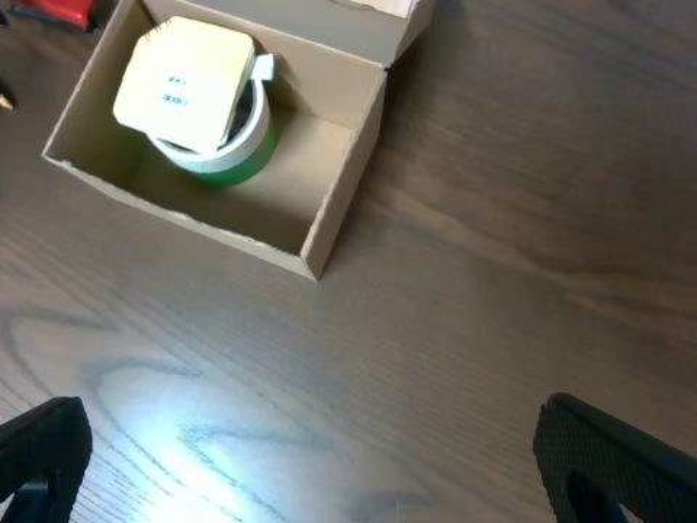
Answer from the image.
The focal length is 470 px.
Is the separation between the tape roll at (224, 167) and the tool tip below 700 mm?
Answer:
Yes
